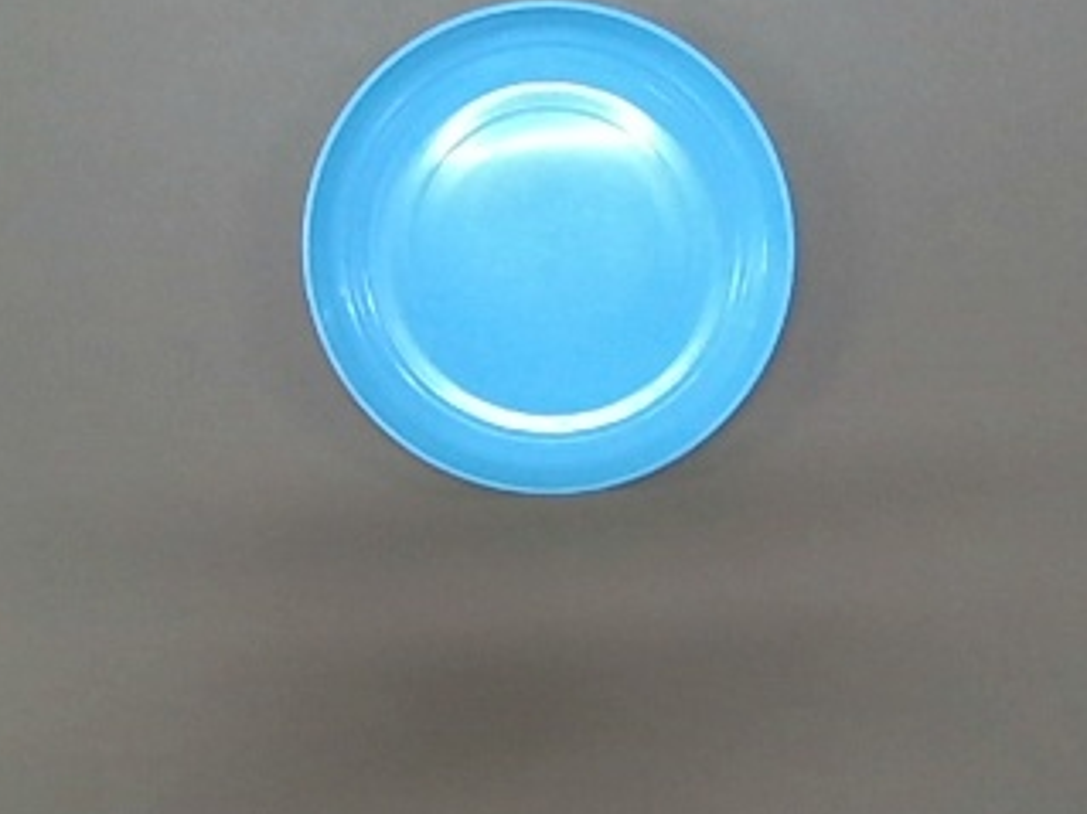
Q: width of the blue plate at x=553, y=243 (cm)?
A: Looks like 19.8 centimetres.
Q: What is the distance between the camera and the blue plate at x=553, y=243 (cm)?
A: The blue plate at x=553, y=243 sits about 54.7 centimetres away.
